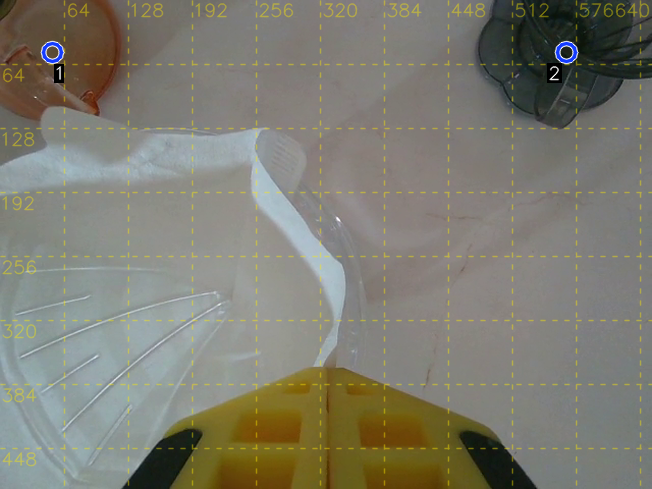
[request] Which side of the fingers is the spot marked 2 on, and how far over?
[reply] 4.3 in right
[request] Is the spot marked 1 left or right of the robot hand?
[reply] Left
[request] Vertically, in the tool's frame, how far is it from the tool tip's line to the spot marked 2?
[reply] 2.7 in up
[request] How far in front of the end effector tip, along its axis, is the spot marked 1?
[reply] 9.5 in
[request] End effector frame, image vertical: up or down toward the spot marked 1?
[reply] Up
